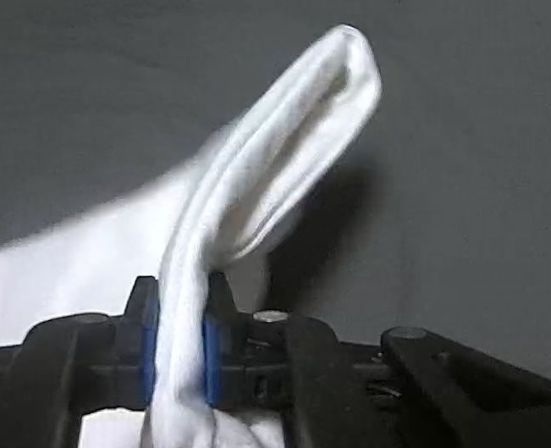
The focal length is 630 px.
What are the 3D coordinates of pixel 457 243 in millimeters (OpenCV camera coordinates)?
(66, 8, 220)

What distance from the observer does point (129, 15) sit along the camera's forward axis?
402mm

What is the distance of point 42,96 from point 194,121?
14.9cm

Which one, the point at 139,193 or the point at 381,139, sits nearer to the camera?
the point at 381,139

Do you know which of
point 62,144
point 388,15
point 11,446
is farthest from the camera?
point 62,144

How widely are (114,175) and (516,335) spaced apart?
0.219 m

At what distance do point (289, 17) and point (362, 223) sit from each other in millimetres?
137

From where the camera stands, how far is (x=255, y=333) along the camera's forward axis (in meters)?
0.106

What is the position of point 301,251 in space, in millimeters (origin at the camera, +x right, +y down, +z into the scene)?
(10, 11, 249)

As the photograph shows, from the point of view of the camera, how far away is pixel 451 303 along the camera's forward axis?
211 mm

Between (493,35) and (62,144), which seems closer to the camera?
(493,35)

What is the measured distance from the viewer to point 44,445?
0.062m

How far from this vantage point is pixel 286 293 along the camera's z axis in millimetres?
244

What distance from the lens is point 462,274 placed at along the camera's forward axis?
21.4cm

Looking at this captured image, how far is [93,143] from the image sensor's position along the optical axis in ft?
1.142

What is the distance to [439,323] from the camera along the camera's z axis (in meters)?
0.210

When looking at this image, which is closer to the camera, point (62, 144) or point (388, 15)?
point (388, 15)

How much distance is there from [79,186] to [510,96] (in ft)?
0.745

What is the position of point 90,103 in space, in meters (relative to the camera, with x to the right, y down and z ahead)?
(-0.113, -0.073, 0.370)

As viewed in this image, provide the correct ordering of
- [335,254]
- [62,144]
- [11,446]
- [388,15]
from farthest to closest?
[62,144] → [388,15] → [335,254] → [11,446]

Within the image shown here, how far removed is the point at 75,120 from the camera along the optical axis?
14.55 inches

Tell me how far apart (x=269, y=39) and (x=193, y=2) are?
0.262ft

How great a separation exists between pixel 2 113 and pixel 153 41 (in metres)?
0.137
